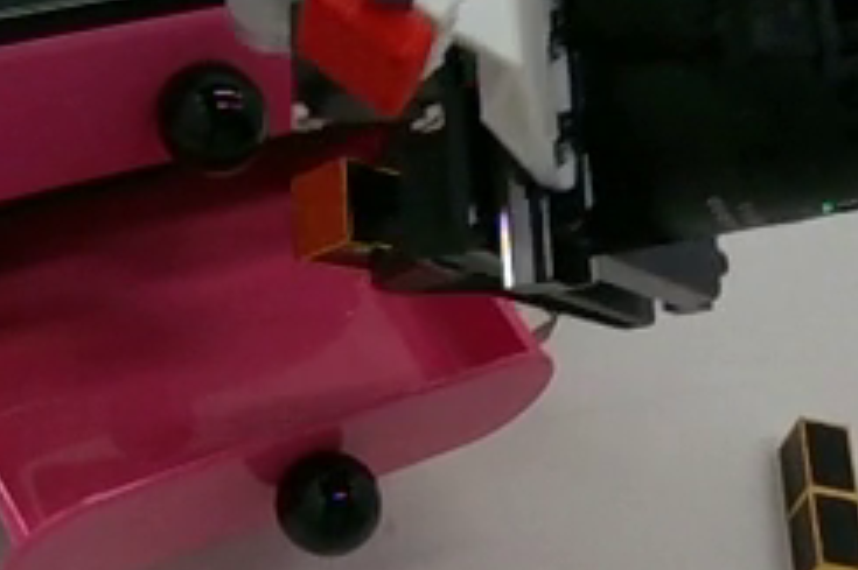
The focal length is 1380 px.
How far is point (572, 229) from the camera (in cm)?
27.1
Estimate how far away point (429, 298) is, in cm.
45.8
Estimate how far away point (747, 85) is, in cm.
25.9
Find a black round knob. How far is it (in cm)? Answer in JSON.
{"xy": [330, 494], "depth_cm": 39.1}
